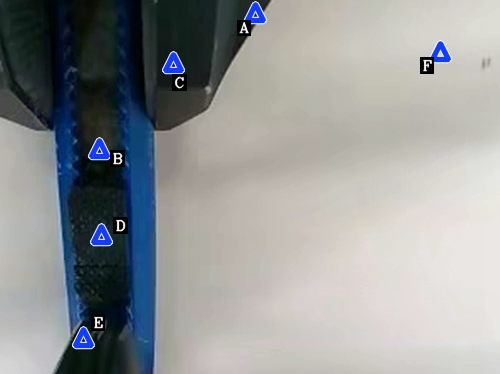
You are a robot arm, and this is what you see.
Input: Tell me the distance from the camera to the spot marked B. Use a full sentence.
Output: The spot marked B lies at roughly 0.090 meters from the camera.
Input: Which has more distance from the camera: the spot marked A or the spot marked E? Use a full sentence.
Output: Checking the spot marked E against the spot marked A, the farther from the camera turns out to be the spot marked E.
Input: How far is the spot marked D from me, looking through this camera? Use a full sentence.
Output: Seen from the camera, the spot marked D lies at a depth of 0.097 meters.
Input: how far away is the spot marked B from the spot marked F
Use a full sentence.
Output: The vector from the spot marked F to the spot marked B has a length of 0.058 meters.
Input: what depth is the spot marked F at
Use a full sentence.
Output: Looking through the camera, the spot marked F is about 0.111 meters away.
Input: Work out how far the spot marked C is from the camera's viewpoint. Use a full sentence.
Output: The spot marked C appears at a camera distance of 0.071 meters.
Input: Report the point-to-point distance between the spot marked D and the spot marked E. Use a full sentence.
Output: A straight line from the spot marked D to the spot marked E would be 0.015 meters long.
